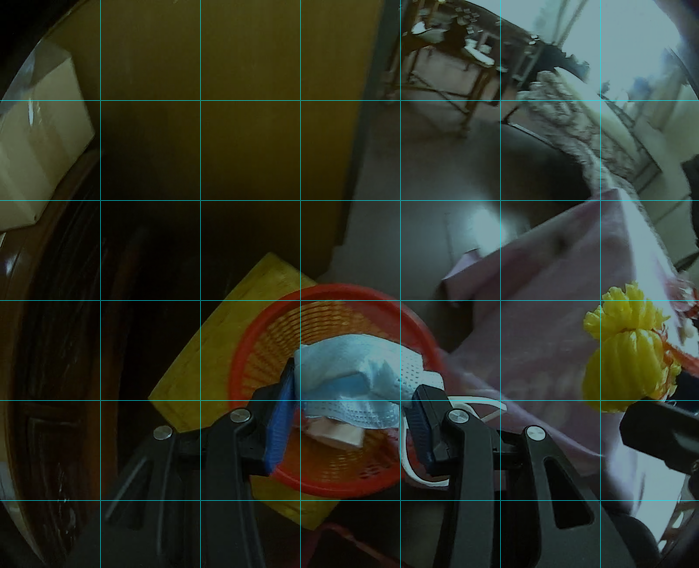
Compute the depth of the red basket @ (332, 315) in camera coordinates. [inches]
Looks like 12.7 inches.
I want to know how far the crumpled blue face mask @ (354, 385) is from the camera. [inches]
Approximately 3.9 inches.
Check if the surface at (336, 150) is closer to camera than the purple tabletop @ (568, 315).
Nope
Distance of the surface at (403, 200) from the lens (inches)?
Close to 32.8 inches.
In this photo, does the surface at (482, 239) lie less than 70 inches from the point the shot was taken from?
Yep
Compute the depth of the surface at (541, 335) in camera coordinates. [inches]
Maybe 12.2 inches.
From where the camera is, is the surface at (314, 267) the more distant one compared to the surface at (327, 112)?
Yep
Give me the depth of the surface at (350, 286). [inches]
About 11.2 inches.
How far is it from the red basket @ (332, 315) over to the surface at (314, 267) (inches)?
It's about 14.8 inches.
